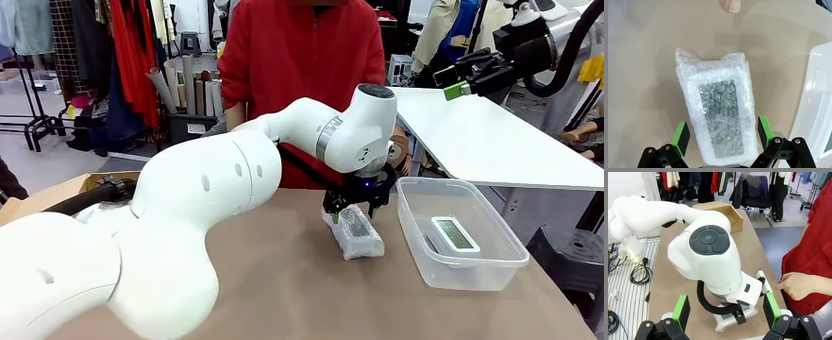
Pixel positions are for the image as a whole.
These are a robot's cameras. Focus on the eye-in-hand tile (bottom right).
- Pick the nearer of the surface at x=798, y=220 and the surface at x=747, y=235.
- Comparing the surface at x=798, y=220 and the surface at x=747, y=235, the smaller distance from the camera belongs to the surface at x=747, y=235.
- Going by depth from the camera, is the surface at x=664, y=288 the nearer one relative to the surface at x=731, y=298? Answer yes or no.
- No.
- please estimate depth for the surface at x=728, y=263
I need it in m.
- The photo places the surface at x=728, y=263 at a depth of 0.240 m.
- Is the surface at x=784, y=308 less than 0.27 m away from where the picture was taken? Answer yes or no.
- No.
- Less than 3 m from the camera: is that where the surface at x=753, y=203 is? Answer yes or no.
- Yes.
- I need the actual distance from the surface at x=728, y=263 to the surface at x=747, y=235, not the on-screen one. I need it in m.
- The segment joining the surface at x=728, y=263 and the surface at x=747, y=235 has a length of 0.627 m.
